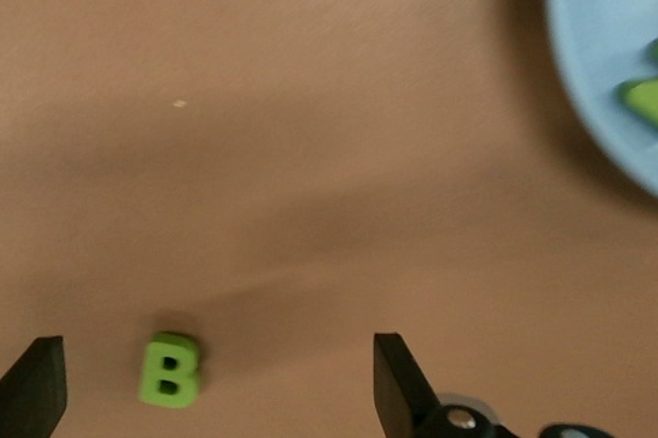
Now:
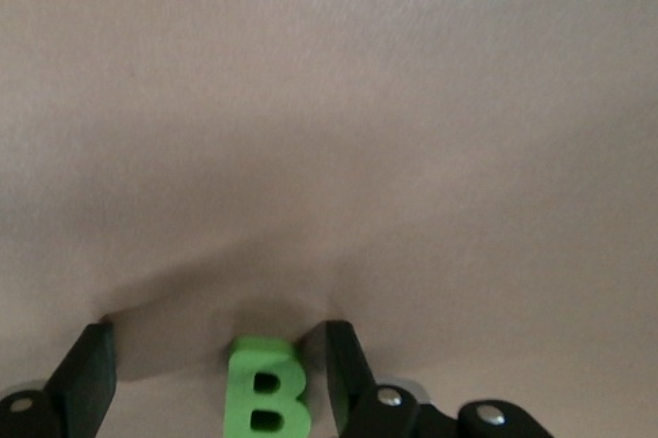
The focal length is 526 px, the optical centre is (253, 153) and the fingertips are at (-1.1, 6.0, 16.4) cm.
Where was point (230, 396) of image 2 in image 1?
[146, 370]
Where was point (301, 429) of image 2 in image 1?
[190, 395]
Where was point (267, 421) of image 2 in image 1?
[169, 387]
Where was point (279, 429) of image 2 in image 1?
[176, 393]
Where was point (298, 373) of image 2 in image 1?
[192, 359]
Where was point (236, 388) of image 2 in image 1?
[150, 365]
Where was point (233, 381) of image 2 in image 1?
[149, 361]
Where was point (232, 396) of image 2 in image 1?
[147, 370]
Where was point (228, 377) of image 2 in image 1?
[145, 357]
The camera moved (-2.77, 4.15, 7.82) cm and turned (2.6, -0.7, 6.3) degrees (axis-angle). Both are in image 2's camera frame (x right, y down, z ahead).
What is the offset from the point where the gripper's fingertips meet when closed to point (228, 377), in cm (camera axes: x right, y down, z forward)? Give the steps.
In image 1: (145, 357)
Lens distortion: small
Corrected for the turn = (145, 357) rotated by (-2.6, 0.7, -6.3) degrees = (174, 395)
Disparity in x = 174 - 228 = -54 px
Pixels from centre = 174 - 253 = -79 px
Depth = (focal length × move right - pixels from centre × move ahead) / disparity = (526 × (-2.77) - (-79) × 7.82) / (-54) = (-1457.02 - (-617.78)) / (-54) = -839.24 / (-54) = 15.5 cm
Right of the camera = (x - centre x) × depth / focal length = (228 - 253) × 15.5 / 526 = -0.7 cm
Down from the camera = (y - centre y) × depth / focal length = (377 - 153) × 15.5 / 526 = 6.6 cm
Offset = (right, down, depth) - fingertips = (-0.7, 6.6, 15.5) - (-1.1, 6.0, 16.4) = (0.4, 0.6, -0.9) cm
Between the fingers? yes
